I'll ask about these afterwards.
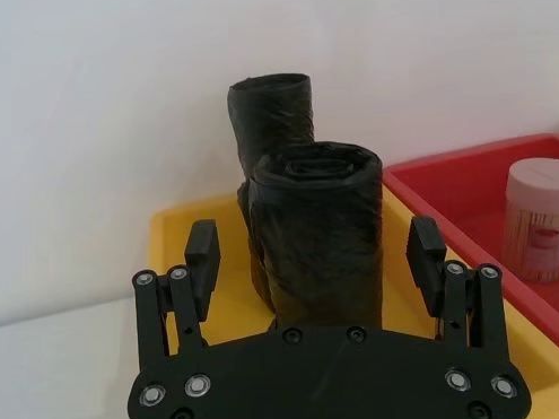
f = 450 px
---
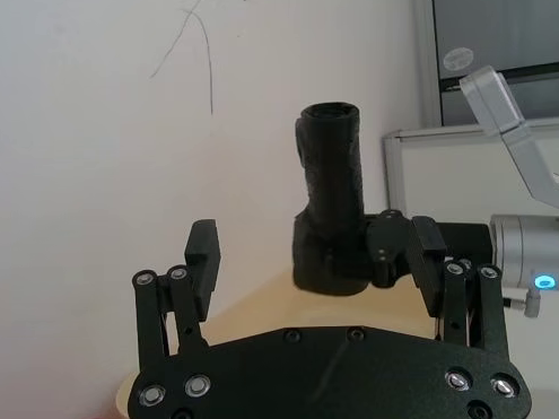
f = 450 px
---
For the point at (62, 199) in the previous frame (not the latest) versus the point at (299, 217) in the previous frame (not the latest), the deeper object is the point at (62, 199) in the previous frame (not the latest).
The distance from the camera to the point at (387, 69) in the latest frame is 87.3 centimeters.
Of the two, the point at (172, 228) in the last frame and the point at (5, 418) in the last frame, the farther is the point at (172, 228) in the last frame.
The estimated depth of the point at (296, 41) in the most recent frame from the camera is 60.6 centimeters.
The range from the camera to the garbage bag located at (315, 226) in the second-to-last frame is 14.2 centimeters.
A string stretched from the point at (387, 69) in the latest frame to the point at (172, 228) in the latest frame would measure 60.1 centimeters.
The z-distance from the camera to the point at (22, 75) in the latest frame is 33.2 centimeters.
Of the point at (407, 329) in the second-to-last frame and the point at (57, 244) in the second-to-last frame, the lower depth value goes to the point at (407, 329) in the second-to-last frame.
